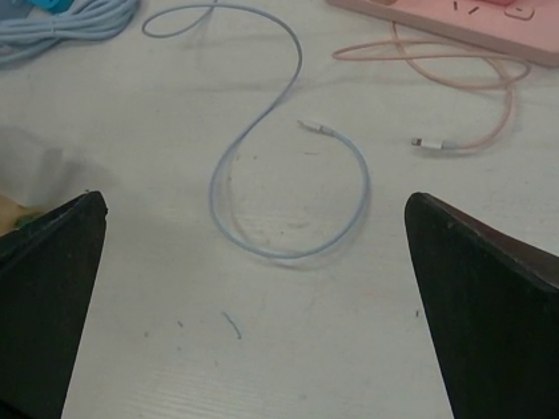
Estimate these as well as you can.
[request] Sideways bump of the pink power strip with the gripper: leading edge is right or left, camera view?
[reply] right
[request] After a vertical flip (top swapped with bottom), which half of the image would the pink power strip be in, left or right?
[reply] right
